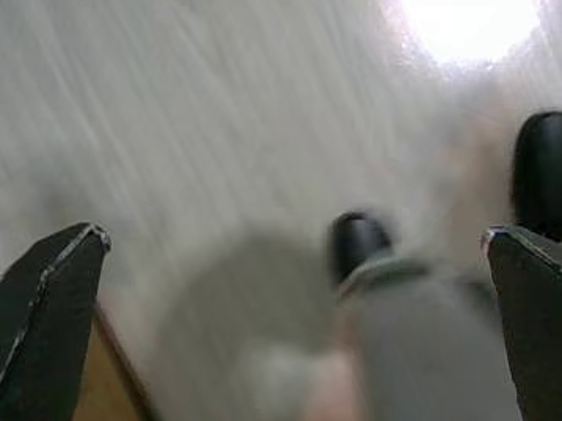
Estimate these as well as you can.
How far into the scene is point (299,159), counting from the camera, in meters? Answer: 0.682 meters
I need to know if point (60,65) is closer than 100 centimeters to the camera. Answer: yes
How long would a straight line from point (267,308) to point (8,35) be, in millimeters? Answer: 404 millimeters
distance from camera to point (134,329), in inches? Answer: 28.3 inches
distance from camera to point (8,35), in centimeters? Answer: 66.1 centimeters
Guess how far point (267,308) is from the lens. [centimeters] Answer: 70.7 centimeters
